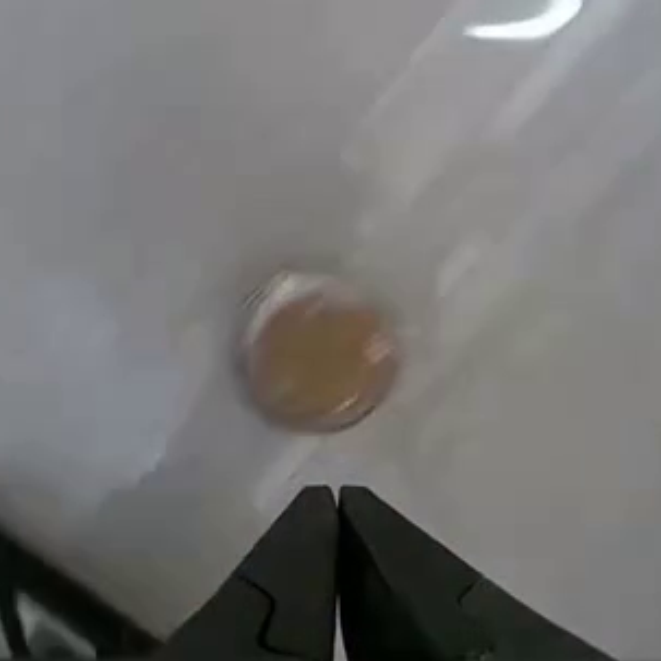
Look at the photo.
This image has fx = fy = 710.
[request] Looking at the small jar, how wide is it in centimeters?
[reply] about 5.0 centimetres
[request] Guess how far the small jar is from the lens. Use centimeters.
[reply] about 21.7 centimetres
